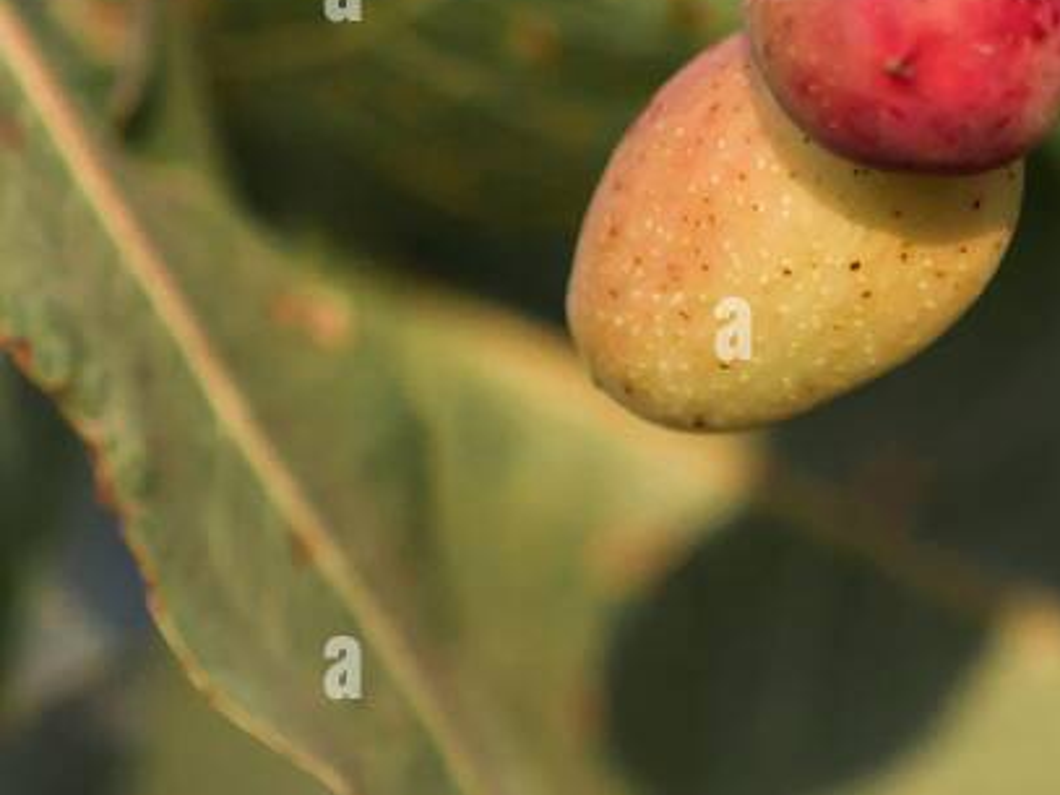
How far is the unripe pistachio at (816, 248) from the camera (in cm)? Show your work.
Endpoints: (613, 153), (963, 317)
True span ≈ 1.9 cm
Span in pixels = √((963 − 613)² + (317 − 153)²) = 387 px
Focal length ≈ 8440 px
Distance = focal length × true span / span in pixels = 8440 × 1.9 / 387 = 41.4 cm
